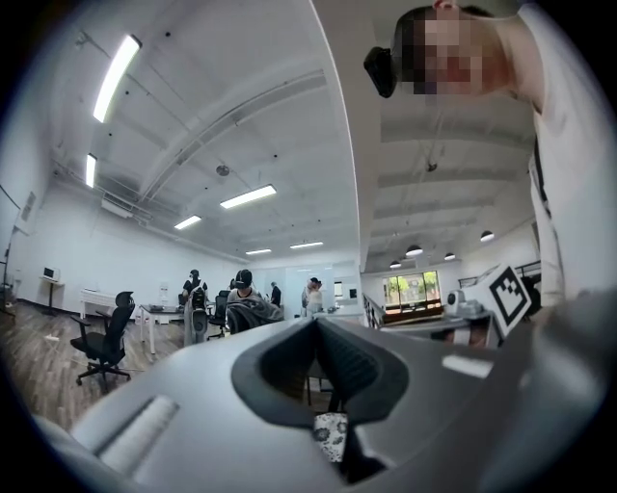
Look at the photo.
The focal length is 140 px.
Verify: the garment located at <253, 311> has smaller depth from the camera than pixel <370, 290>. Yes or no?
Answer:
yes
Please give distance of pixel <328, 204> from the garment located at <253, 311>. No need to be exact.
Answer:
14ft
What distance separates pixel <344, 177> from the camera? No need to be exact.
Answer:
11ft
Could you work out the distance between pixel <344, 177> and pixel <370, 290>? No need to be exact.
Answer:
17ft
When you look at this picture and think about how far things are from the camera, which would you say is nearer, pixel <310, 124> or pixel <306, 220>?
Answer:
pixel <310, 124>
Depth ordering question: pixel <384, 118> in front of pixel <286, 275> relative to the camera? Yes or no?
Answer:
yes
